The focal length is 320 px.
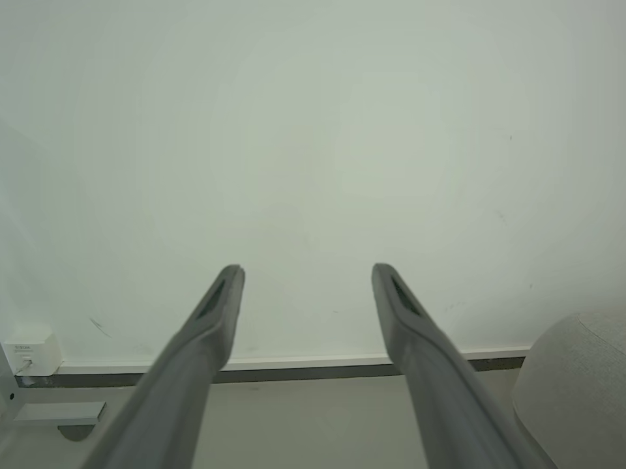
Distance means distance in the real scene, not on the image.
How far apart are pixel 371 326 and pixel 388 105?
461 millimetres

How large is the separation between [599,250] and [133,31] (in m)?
1.036

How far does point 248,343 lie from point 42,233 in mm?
448

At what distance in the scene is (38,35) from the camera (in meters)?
0.431

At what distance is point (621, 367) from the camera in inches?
16.69

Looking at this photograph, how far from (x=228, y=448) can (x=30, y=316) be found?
46.5 cm

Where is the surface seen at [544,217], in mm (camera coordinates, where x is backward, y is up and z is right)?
(-686, 37, 491)

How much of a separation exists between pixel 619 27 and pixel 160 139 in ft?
2.775

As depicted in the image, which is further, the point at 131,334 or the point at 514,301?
the point at 514,301

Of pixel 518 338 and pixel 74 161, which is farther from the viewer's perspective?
pixel 518 338

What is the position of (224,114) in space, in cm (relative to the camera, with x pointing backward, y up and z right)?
(-51.7, 20.0, -14.7)

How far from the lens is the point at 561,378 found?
1.617 feet

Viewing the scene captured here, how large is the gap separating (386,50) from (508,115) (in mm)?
266

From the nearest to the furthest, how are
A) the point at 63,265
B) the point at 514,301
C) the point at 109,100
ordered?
1. the point at 109,100
2. the point at 63,265
3. the point at 514,301

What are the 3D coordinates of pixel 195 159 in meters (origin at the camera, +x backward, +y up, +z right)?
(-0.537, 0.129, -0.203)

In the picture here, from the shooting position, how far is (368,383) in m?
0.743

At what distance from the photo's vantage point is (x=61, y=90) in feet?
1.526

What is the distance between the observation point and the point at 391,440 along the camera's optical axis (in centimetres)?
61.4

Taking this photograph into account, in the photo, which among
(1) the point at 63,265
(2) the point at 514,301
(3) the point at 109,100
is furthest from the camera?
(2) the point at 514,301

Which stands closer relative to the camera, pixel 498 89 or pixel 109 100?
pixel 109 100

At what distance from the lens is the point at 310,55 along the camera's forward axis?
1.652ft

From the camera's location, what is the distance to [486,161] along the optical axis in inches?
24.34

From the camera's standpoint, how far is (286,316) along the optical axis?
0.679m
